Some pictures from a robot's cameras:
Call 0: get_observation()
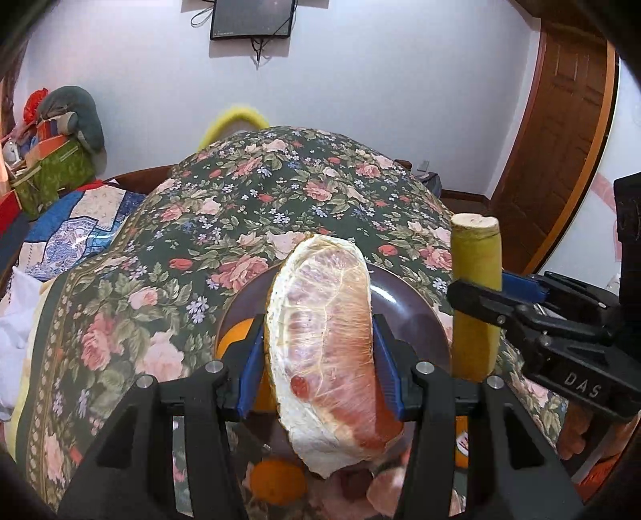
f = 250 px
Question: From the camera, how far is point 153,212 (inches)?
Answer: 14.6

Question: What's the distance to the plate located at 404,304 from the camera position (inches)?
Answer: 8.9

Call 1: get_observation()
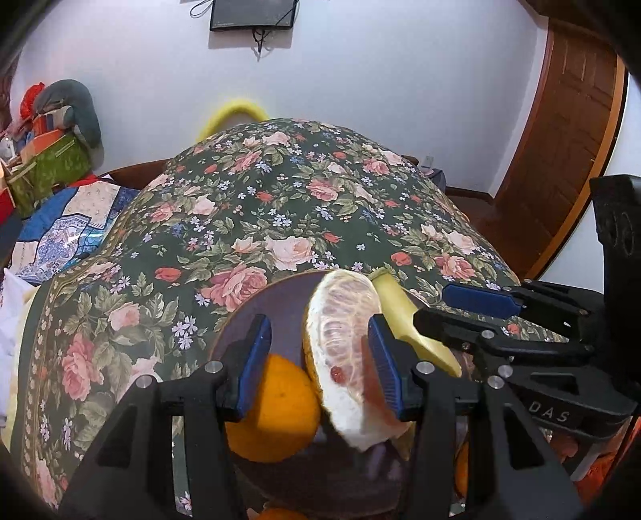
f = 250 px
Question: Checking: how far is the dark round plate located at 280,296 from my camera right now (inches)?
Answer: 7.4

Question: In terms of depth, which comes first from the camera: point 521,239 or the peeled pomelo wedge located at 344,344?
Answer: peeled pomelo wedge located at 344,344

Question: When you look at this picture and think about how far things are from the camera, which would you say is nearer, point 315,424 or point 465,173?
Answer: point 315,424

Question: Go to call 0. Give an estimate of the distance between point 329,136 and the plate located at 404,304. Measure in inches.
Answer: 19.2

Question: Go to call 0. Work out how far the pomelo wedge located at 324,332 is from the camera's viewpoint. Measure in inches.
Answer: 4.0

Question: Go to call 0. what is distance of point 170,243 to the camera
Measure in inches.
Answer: 10.6

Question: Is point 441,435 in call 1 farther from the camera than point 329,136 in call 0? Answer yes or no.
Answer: no

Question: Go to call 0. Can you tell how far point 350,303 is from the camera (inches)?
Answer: 4.4

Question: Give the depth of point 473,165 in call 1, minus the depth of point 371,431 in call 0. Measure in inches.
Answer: 61.6

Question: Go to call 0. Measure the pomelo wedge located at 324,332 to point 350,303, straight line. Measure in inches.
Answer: 0.8

